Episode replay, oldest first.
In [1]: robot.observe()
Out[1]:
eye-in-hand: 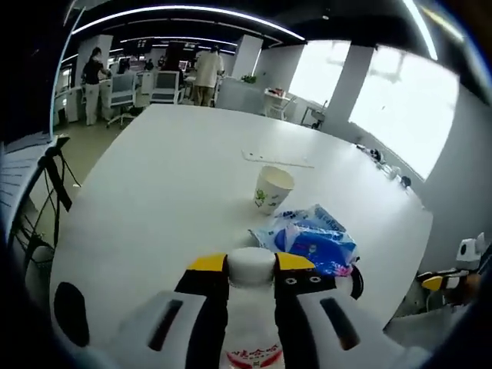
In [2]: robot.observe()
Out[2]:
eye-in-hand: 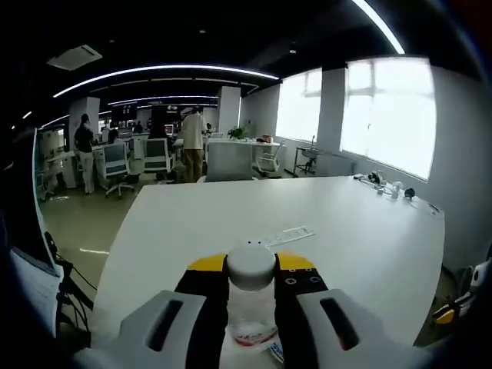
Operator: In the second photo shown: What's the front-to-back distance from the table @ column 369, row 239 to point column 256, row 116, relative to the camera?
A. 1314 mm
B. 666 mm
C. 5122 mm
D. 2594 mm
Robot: C
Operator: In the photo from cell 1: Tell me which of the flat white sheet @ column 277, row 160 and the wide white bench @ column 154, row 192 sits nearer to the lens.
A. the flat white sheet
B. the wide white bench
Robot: B
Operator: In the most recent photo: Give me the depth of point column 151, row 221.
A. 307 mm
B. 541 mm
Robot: B
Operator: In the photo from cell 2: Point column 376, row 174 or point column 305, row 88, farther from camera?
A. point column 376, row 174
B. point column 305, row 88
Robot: B
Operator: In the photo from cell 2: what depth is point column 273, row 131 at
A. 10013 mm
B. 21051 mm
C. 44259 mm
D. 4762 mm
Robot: D
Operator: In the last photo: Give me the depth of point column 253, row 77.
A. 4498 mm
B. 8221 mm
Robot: A
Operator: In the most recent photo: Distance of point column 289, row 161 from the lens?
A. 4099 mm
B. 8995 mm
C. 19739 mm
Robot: A
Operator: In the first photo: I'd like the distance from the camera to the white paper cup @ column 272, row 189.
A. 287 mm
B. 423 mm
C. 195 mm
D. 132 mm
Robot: A
